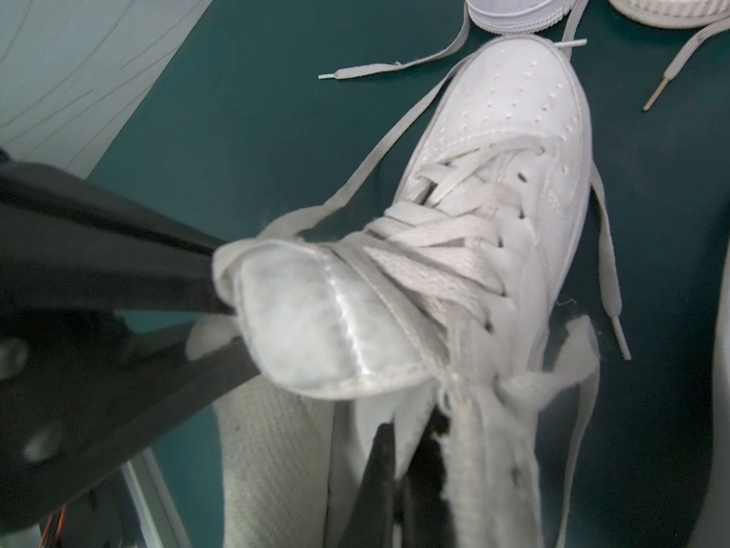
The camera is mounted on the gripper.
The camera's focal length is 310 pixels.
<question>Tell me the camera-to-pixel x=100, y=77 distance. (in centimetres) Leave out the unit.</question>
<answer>37.9</answer>
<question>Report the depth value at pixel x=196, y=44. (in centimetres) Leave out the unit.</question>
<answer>39.0</answer>
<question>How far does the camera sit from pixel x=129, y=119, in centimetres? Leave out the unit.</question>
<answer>41.1</answer>
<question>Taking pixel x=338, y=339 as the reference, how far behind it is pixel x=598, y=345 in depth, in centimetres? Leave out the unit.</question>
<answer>6.4</answer>
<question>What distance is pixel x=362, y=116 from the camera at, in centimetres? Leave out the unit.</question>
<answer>24.0</answer>
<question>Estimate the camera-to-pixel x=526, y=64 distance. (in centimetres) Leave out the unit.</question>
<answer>13.9</answer>
